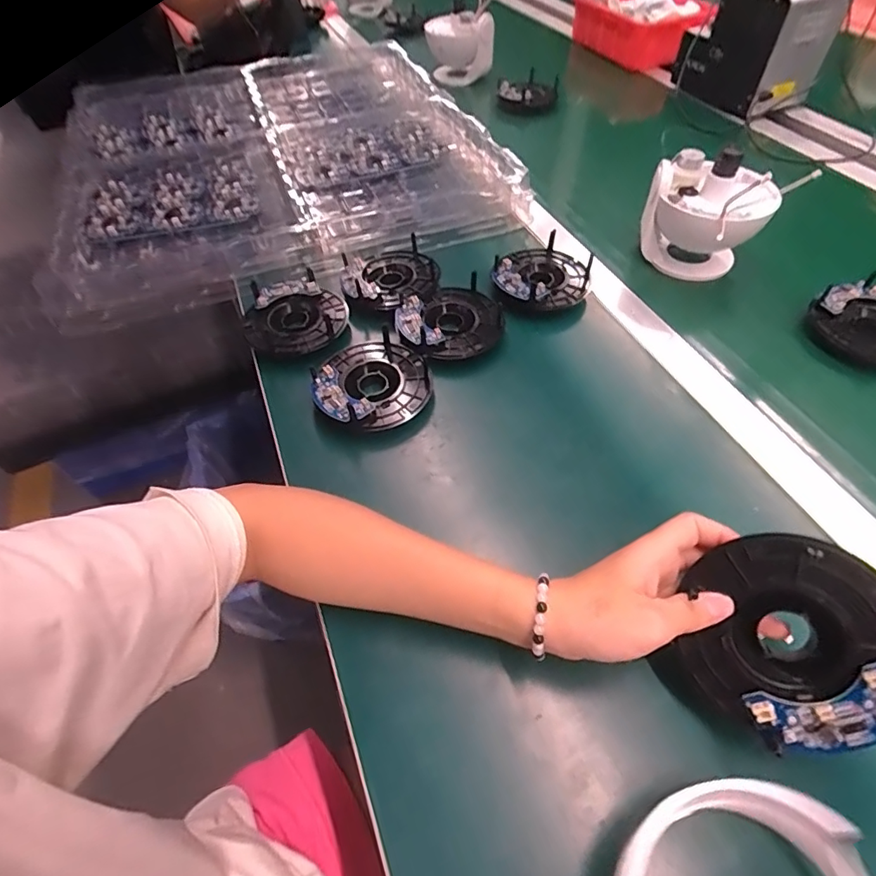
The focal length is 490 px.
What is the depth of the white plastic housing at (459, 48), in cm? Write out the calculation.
Edges: (462, 10), (462, 87)
Real size ≈ 14.5 cm
Apparent size = 87 - 10 = 77 px
Depth = focal length · real size / apparent size = 490 · 14.5 / 77 = 92.3 cm
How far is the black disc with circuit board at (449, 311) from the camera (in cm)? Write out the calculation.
Edges: (414, 349), (497, 302)
Real size ≈ 9.1 cm
Apparent size = √((497 - 414)² + (349 - 302)²) = 95 px
Depth = focal length · real size / apparent size = 490 · 9.1 / 95 = 46.9 cm
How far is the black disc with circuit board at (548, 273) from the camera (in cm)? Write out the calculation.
Edges: (490, 273), (590, 273)
Real size ≈ 10.5 cm
Apparent size = 590 - 490 = 100 px
Depth = focal length · real size / apparent size = 490 · 10.5 / 100 = 51.5 cm
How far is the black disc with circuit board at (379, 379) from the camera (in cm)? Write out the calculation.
Edges: (321, 414), (423, 358)
Real size ≈ 10.2 cm
Apparent size = √((423 - 321)² + (414 - 358)²) = 116 px
Depth = focal length · real size / apparent size = 490 · 10.2 / 116 = 43.1 cm
